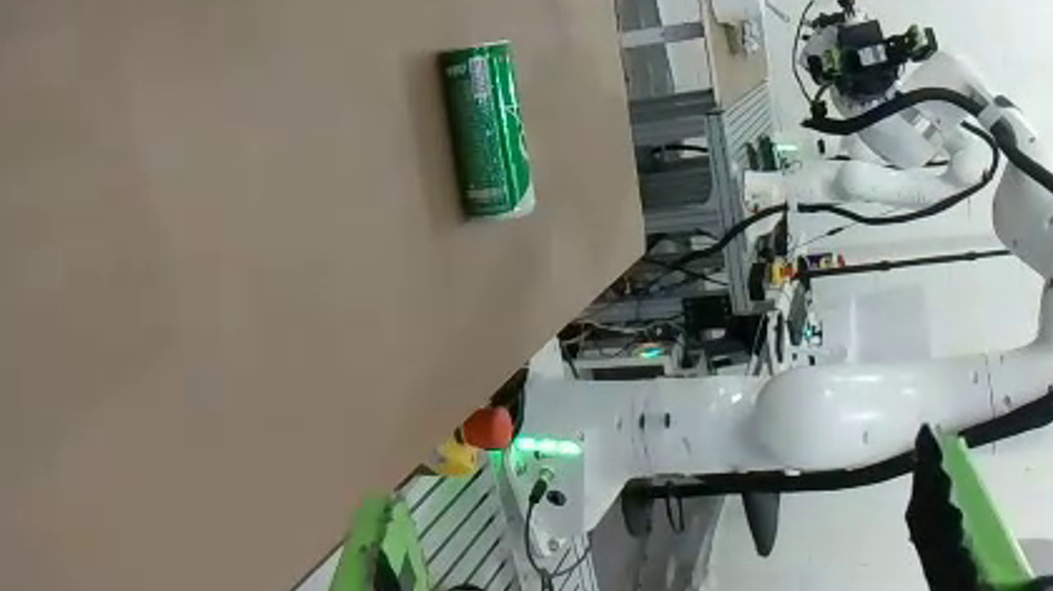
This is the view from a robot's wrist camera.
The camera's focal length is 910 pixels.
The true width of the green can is 5.3 centimeters.
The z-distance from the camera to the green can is 66.0 centimeters.
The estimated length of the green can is 12.8 centimeters.
